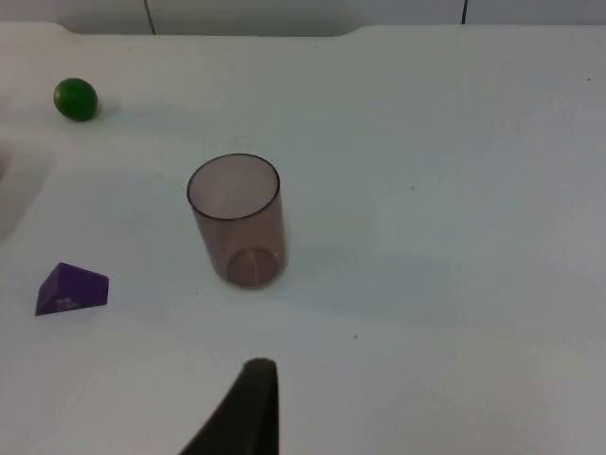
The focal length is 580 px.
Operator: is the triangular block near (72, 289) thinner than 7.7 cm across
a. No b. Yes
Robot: b.
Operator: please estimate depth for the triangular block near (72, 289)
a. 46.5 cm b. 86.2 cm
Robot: a.
